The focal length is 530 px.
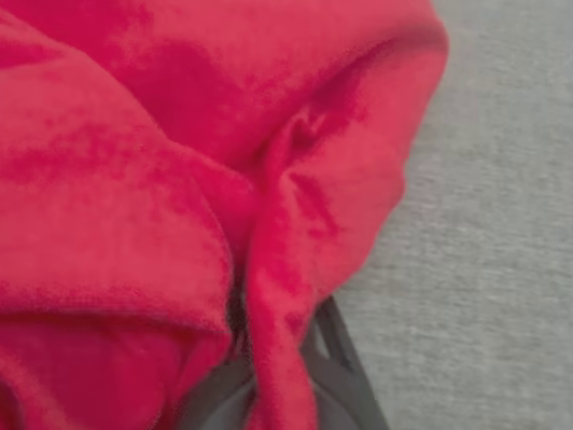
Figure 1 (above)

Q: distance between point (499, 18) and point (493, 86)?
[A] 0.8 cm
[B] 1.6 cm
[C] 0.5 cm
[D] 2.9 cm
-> [D] 2.9 cm
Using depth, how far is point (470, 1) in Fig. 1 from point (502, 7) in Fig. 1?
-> 1.0 cm
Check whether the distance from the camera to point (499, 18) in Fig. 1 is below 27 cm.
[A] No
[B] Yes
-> [B] Yes
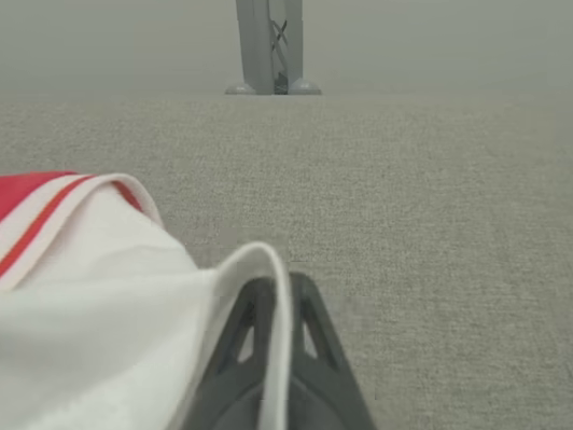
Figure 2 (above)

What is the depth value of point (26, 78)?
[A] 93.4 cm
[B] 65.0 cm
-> [B] 65.0 cm
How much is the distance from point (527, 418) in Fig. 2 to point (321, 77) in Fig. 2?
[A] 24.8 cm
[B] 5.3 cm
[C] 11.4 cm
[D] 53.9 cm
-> [D] 53.9 cm
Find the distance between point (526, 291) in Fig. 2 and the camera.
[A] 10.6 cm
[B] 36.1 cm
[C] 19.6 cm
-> [C] 19.6 cm
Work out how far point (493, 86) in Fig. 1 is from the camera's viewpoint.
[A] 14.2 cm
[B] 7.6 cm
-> [A] 14.2 cm
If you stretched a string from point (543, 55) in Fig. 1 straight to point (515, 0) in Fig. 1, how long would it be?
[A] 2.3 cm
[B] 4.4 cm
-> [A] 2.3 cm
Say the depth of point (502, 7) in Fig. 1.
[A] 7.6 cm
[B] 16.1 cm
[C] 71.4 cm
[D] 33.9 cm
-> [B] 16.1 cm
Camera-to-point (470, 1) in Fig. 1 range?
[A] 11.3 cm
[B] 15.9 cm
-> [B] 15.9 cm
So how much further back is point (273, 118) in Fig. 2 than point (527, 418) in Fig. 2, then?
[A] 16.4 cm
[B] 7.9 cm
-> [A] 16.4 cm
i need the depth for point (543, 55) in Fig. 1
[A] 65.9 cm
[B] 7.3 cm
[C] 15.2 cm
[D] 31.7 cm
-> [C] 15.2 cm
